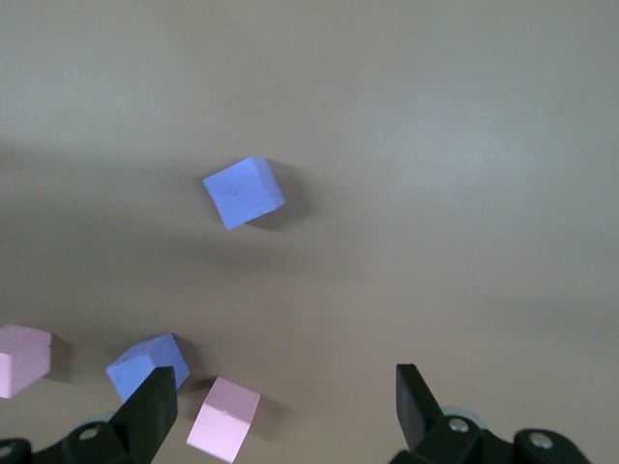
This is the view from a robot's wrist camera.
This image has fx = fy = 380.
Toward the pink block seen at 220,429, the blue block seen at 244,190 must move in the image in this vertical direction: down.
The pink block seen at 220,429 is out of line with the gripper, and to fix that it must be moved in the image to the right.
